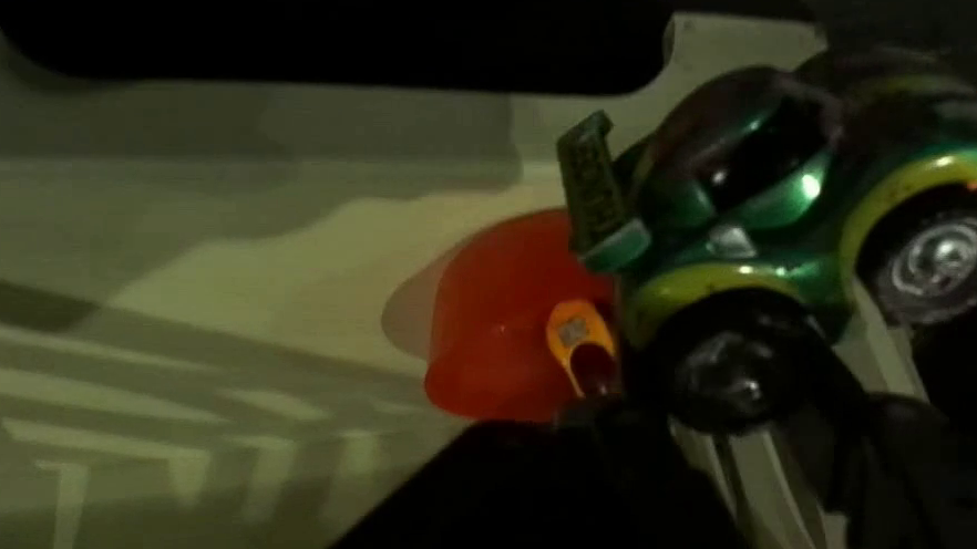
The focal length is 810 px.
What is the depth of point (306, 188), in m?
0.28
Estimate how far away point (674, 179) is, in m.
0.14
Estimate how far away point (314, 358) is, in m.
0.38
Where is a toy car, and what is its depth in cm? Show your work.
Location: (836, 169)
Edge pixels: (761, 66), (841, 330)
Span in pixels = √((841 − 761)² + (330 − 66)²) = 276 px
Actual span ≈ 5.1 cm
Distance from the camera = focal length × actual span / span in pixels = 810 × 5.1 / 276 = 15.0 cm
